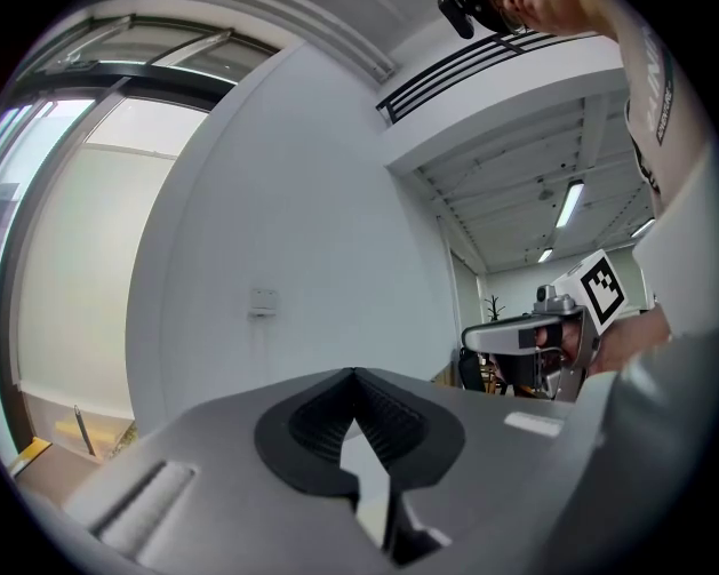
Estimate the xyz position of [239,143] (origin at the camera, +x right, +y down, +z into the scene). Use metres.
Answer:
(-0.469, -0.569, 0.470)

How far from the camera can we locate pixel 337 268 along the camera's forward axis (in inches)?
28.29

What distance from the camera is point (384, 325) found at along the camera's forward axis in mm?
867

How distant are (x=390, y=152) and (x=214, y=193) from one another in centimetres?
136.7

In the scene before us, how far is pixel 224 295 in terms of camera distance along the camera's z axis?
0.406 m

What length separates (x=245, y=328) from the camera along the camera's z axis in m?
0.430

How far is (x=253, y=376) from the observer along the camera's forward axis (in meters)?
0.414

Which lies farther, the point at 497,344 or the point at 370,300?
the point at 370,300

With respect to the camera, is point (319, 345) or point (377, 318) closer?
point (319, 345)

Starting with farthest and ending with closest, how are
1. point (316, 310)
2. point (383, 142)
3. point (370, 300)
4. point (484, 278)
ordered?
point (484, 278) → point (383, 142) → point (370, 300) → point (316, 310)

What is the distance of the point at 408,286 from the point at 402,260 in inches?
7.13

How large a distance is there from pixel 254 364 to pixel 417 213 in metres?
1.709

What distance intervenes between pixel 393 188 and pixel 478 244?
9.943 feet

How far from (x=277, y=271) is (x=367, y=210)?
661 mm

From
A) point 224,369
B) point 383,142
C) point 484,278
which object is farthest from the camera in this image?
point 484,278

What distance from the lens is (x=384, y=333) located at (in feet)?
2.802

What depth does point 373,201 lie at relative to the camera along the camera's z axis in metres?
1.025

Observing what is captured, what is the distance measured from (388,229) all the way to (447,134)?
859 mm

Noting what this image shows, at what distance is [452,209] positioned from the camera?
2.201 m

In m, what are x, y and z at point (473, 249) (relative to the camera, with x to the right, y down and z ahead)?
(2.405, -0.787, 3.221)

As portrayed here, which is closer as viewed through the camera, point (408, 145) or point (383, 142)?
point (408, 145)

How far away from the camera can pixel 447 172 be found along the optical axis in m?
1.532

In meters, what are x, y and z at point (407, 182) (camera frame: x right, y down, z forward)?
(0.467, -1.013, 1.482)
